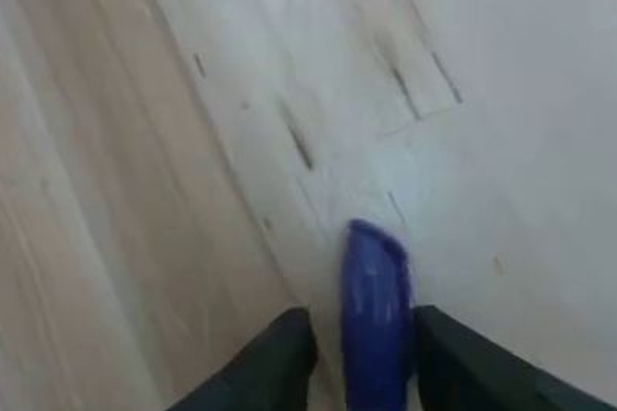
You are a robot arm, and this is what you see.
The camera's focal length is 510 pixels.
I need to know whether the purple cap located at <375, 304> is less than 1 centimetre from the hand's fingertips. no
